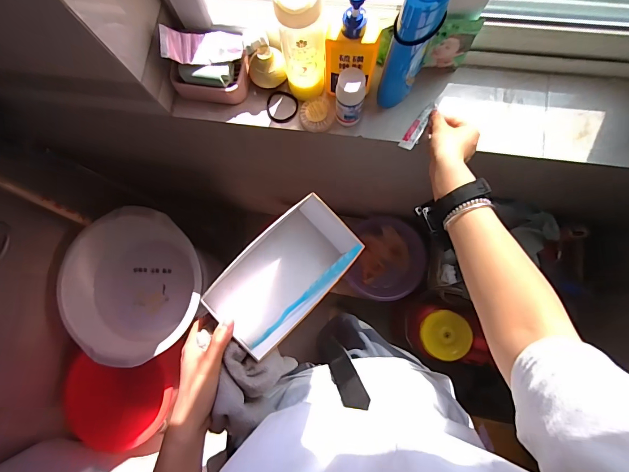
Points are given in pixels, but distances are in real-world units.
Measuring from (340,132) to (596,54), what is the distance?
387 mm

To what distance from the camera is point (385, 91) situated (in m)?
0.521

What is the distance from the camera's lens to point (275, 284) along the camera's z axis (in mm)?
461

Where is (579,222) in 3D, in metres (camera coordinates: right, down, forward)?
(0.592, -0.033, 0.835)

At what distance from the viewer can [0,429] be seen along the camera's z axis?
2.899 ft

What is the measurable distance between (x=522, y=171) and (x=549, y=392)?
2.380 feet

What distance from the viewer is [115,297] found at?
1.038 metres

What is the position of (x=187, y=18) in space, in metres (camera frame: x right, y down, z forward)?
(-0.195, -0.332, 0.510)

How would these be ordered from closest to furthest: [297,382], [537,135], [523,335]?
[523,335], [297,382], [537,135]

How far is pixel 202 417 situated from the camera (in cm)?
35.2

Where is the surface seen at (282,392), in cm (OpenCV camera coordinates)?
(-4.4, 20.4, 46.1)

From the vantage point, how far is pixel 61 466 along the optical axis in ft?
3.214

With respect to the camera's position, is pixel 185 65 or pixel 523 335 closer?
pixel 523 335

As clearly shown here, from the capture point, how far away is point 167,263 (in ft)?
3.456

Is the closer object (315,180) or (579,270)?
(579,270)

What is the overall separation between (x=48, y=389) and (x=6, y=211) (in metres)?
0.557

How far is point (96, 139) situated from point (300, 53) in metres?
0.731

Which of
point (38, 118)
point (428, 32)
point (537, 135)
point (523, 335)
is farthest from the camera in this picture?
point (38, 118)

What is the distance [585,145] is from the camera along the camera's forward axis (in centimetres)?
54.6

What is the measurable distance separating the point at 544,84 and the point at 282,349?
1020 millimetres

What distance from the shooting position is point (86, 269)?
0.974m

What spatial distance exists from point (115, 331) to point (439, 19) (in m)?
1.133

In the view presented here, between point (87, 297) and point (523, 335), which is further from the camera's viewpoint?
point (87, 297)
